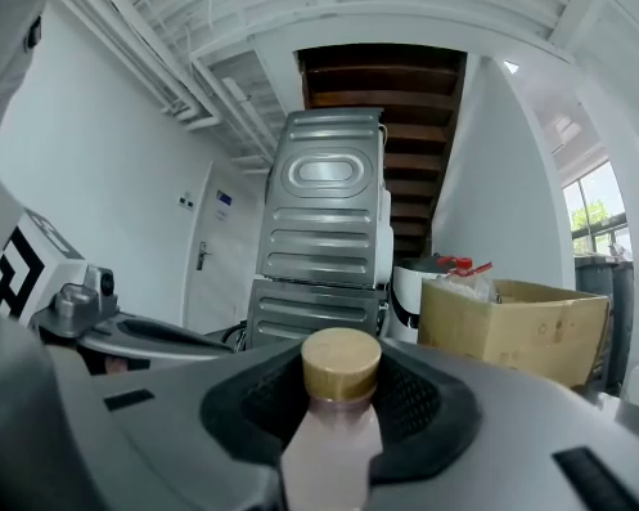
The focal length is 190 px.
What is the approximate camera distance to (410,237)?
2244 millimetres

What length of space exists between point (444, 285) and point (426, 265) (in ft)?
2.21

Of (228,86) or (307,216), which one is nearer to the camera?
(307,216)

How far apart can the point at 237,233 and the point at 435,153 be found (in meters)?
2.67

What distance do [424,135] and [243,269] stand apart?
9.411 ft

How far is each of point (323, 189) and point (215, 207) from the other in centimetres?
203.3

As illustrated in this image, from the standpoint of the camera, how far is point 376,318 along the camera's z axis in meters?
0.65

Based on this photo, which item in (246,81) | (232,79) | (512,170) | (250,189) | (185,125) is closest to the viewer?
(512,170)

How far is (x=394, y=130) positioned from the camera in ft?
4.58

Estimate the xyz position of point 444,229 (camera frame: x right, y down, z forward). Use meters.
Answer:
(1.278, -0.252, 1.746)

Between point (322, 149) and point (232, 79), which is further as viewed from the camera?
point (232, 79)

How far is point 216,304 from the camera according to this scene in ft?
7.87

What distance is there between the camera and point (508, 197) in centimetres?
78.8

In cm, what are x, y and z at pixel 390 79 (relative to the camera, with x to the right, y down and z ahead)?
(51.5, -135.6, 109.4)

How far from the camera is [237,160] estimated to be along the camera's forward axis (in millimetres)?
2377

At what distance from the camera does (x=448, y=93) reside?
107.3 cm

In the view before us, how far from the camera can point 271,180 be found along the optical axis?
81.2cm
